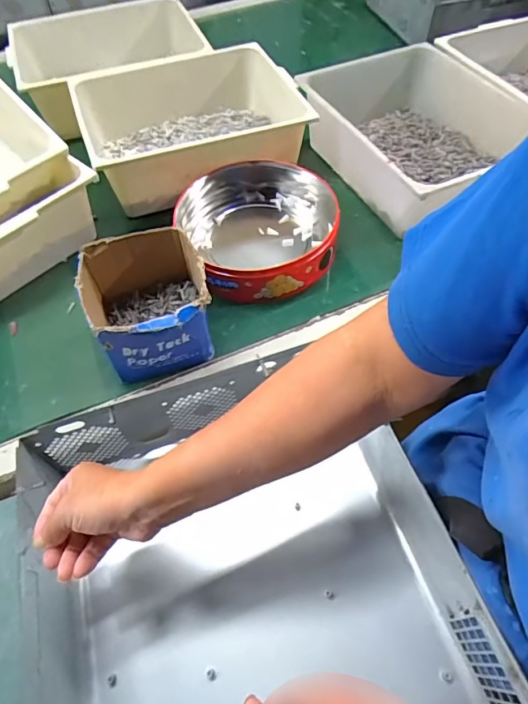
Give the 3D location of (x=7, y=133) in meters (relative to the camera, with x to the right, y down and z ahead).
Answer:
(-0.415, -0.352, 0.726)

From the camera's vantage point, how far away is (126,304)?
2.042 feet

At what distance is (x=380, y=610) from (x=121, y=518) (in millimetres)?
255

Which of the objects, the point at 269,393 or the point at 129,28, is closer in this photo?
the point at 269,393

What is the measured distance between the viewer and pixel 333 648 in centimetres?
40.0

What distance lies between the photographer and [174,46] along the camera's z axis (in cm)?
100.4

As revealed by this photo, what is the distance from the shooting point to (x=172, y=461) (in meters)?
0.33

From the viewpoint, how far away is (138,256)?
0.58 metres

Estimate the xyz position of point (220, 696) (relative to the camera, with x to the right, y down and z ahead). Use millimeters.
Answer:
(-37, 295, 384)

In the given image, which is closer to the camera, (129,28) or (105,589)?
(105,589)

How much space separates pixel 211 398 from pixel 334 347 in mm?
199

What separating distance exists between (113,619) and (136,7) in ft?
3.78

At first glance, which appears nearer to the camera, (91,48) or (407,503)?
(407,503)

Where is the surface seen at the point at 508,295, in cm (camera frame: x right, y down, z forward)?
(11.6, -2.7, 21.3)

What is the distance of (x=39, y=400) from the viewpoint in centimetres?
56.3

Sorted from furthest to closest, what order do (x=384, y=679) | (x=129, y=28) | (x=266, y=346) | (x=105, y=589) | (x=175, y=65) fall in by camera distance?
1. (x=129, y=28)
2. (x=175, y=65)
3. (x=266, y=346)
4. (x=105, y=589)
5. (x=384, y=679)

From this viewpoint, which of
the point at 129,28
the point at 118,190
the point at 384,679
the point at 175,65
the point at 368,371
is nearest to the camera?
the point at 368,371

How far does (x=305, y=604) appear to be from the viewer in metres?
0.42

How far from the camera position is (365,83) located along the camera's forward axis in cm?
82.7

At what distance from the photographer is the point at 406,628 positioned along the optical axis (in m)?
0.40

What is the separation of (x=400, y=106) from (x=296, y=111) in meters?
0.26

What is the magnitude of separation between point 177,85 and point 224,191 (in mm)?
271

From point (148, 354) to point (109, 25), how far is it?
0.89 m
